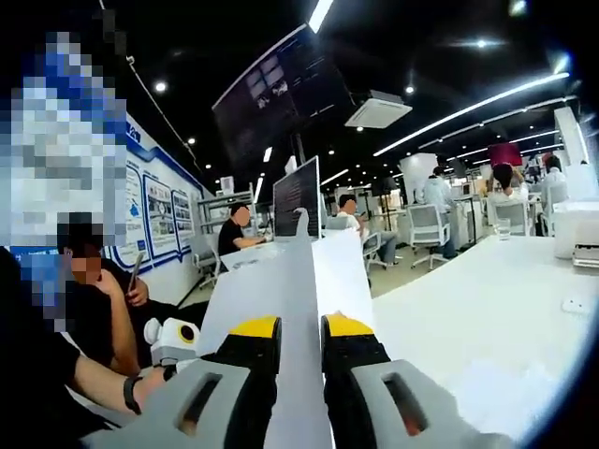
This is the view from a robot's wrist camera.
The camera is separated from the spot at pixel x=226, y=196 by 160.8 inches.
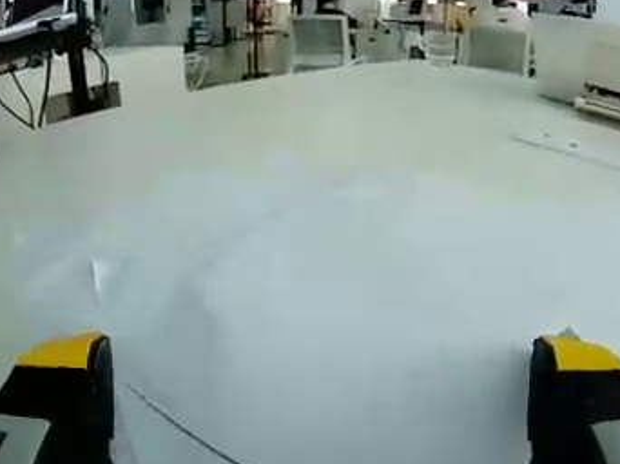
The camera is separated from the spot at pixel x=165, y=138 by 12.8 inches.
